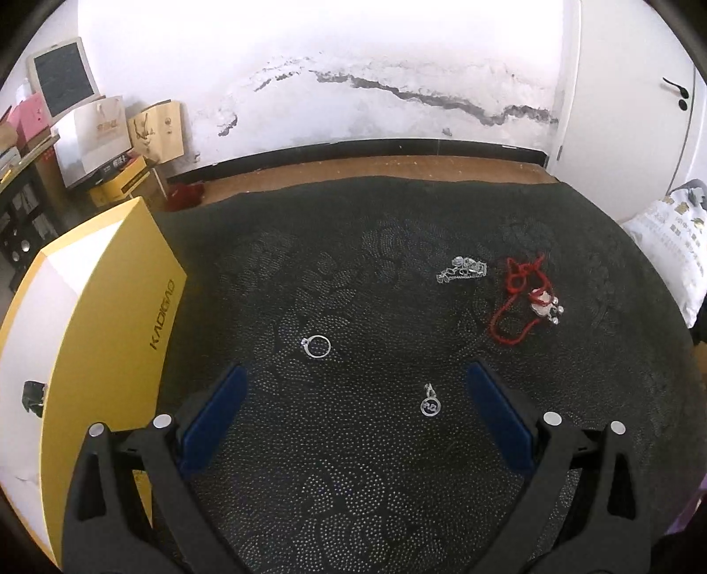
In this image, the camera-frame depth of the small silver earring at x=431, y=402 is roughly 17 centimeters.
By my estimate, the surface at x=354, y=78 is 108 centimeters from the camera.
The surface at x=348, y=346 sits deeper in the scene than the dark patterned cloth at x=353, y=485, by 7 centimeters.
